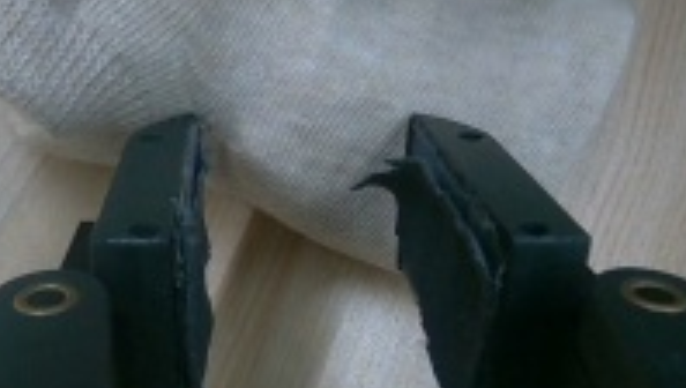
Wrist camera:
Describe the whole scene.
Two black gripper fingers reach in from the bottom of the view, and the dark lining on the right one is torn and peeling. Ahead of them, a pale grey or beige knitted fabric item lies on a light surface with a wood-grain look.
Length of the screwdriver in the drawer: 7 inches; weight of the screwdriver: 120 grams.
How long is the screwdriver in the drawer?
7 inches
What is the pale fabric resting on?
A light wood-grain surface.
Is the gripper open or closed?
The gripper is open, with a clear gap between its two fingers.
ok so the spot at pixel 258,53 and the spot at pixel 642,251, which one is further away from the camera in this shot
The more distant is the spot at pixel 642,251.
